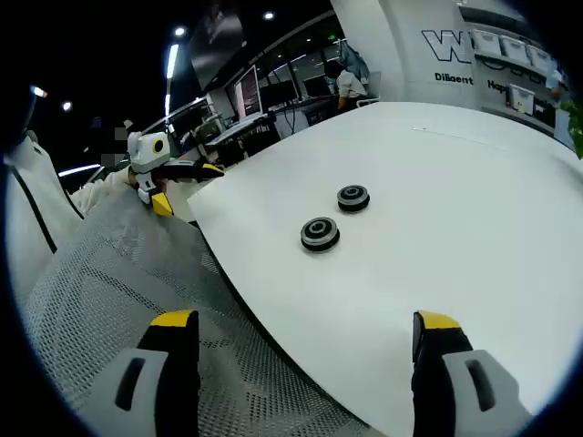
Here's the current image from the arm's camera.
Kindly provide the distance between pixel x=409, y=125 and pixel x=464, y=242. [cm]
Best guess: 48.1 centimetres.
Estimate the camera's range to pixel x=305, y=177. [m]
The depth is 0.367 metres.
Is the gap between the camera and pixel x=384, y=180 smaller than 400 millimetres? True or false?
true
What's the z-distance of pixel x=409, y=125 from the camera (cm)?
46.7 centimetres, roughly.
